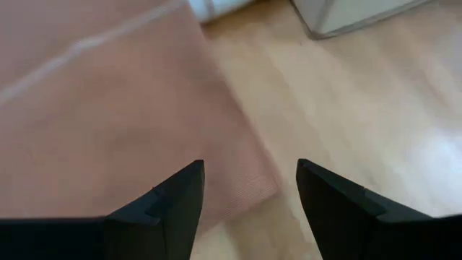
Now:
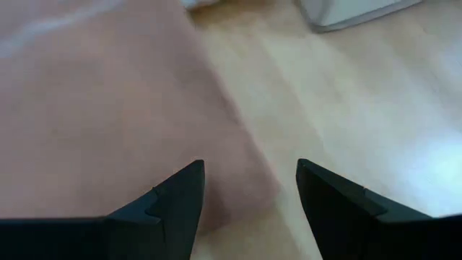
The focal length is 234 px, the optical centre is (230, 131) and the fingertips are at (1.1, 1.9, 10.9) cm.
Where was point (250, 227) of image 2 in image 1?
[259, 214]
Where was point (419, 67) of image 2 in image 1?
[411, 70]
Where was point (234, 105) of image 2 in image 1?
[241, 106]
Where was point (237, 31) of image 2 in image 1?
[243, 40]
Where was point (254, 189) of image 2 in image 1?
[259, 184]
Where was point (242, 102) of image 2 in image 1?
[249, 103]
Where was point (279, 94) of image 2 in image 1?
[281, 96]
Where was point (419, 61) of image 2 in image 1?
[412, 64]
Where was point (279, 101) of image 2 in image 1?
[282, 102]
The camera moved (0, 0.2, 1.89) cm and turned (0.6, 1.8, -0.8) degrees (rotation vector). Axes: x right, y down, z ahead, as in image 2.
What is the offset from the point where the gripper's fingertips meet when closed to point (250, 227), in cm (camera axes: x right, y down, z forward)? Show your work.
Same point in image 1: (259, 214)
Lens distortion: small, but there's too little parallax to triangulate reliably
Depth ~ 12.7 cm
Right of the camera = (x - centre x) * depth / focal length = (250 - 230) * 12.7 / 234 = 1.1 cm
Down from the camera = (y - centre y) * depth / focal length = (227 - 131) * 12.7 / 234 = 5.2 cm
Offset = (right, down, depth) - fingertips = (1.1, 5.2, 12.7) - (1.1, 1.9, 10.9) = (0.0, 3.3, 1.8) cm
Between the fingers? no
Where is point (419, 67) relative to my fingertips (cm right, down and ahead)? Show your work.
Same point in image 1: (411, 70)
Lens distortion: small
Without the rotation = (411, 70) rotated by (-0.6, -1.8, 0.8) degrees = (400, 76)
Parallax in x = 400 - 419 = -19 px
Pixels from centre = 400 - 230 = 170 px
Depth = (focal length * move right - pixels from centre * move ahead) / parallax = (234 * 0 - 170 * 1.89) / (-19) = (0 - 321.3) / (-19) = -321.3 / (-19) = 16.9 cm
Right of the camera ~ 13.8 cm
Down from the camera ~ -4.7 cm
Offset = (right, down, depth) - fingertips = (13.8, -4.7, 16.9) - (1.1, 1.9, 10.9) = (12.7, -6.6, 6.0) cm
Between the fingers? no
